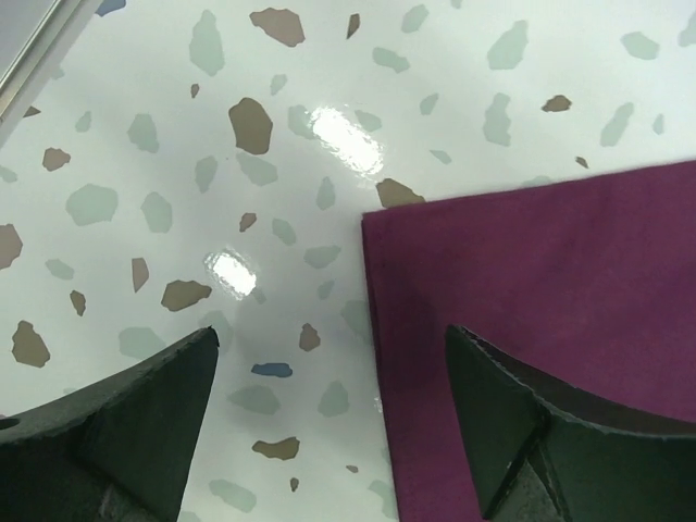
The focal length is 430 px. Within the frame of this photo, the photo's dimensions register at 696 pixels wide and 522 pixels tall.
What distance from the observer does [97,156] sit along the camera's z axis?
0.161 m

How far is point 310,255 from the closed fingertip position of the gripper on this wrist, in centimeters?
3.3

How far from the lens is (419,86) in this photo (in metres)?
0.155

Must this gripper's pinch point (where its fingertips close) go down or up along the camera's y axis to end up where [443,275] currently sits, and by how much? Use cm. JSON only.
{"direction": "up", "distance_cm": 2.0}

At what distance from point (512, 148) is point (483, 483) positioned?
11.3 centimetres

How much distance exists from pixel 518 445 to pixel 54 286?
17.6cm

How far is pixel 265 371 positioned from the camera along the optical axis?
169 millimetres

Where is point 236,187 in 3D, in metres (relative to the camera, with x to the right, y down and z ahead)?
(-0.045, -0.029, 0.161)

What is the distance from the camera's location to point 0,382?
0.172 m

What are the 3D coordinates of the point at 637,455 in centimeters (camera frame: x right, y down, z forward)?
(3.5, 2.4, 5.2)

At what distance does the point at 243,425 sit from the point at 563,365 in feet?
0.424

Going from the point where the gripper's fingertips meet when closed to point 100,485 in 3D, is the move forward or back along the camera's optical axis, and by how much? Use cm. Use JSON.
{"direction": "back", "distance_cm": 7.0}

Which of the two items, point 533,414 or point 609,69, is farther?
point 609,69

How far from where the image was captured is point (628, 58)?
0.152 meters

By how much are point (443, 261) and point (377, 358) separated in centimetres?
4.6

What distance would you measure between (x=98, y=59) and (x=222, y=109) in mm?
50

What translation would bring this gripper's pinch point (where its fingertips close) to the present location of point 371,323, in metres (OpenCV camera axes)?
(0.015, -0.001, 0.017)

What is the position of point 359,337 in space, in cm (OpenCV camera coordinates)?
(0.2, 2.9, 16.6)

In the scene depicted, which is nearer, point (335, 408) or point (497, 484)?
point (497, 484)

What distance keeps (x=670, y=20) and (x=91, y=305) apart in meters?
0.242

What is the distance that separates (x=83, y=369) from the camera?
0.171m

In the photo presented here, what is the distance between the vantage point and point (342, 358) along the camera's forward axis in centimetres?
16.7

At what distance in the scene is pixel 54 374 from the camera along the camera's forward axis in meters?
0.171

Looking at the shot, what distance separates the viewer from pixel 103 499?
80 millimetres

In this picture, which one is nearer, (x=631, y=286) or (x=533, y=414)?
(x=533, y=414)
